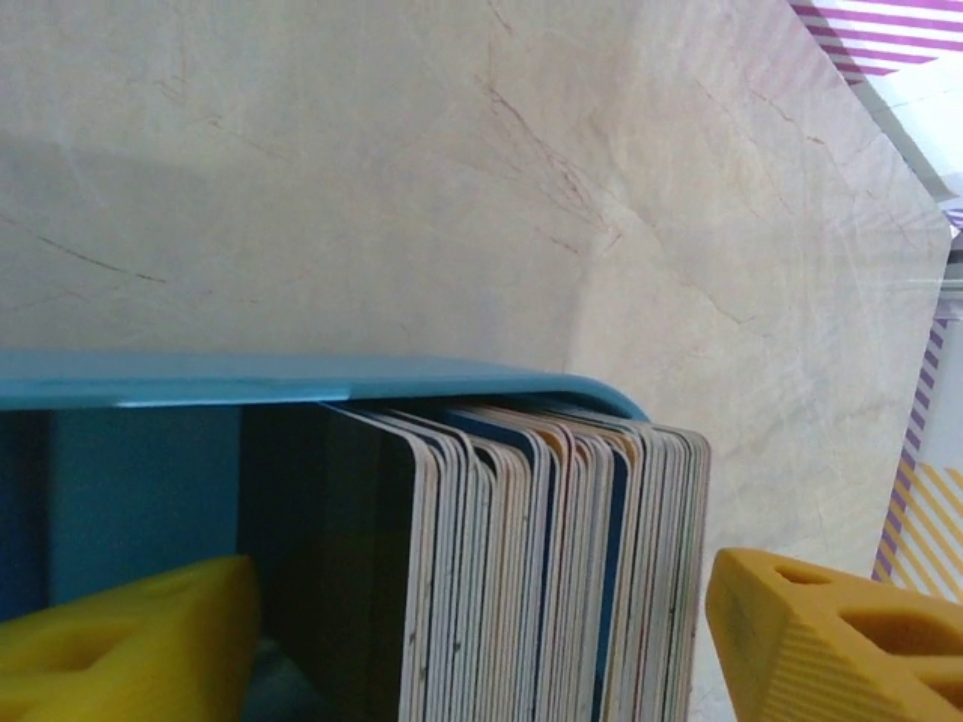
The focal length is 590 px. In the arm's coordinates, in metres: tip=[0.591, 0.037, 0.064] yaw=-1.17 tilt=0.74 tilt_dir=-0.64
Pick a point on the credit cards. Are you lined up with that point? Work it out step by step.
Credit cards: at (527, 557)
Going straight down, the gripper lands at: (483, 586)
Error right in the image ≈ -0.011 m (measured in the arm's xy plane; from this camera angle, the point appears right of the landing spot)
Error up in the image ≈ 0.015 m
Image right, in the arm's axes = (cos(yaw), sin(yaw)) = (cos(-1.17), sin(-1.17)) = (0.390, -0.921)
Image up, in the arm's axes = (-sin(yaw), cos(yaw)) = (0.921, 0.390)
Move = error right × image right + error up × image up = -0.011 × (0.390, -0.921) + 0.015 × (0.921, 0.390) = (0.010, 0.016) m
New position = tip + move = (0.591, 0.037) + (0.010, 0.016) = (0.601, 0.053) m
Distance to move = √(0.010² + 0.016²) = 0.019 m
Lined up (within 0.02 m)? 0.019 < 0.02, so yes
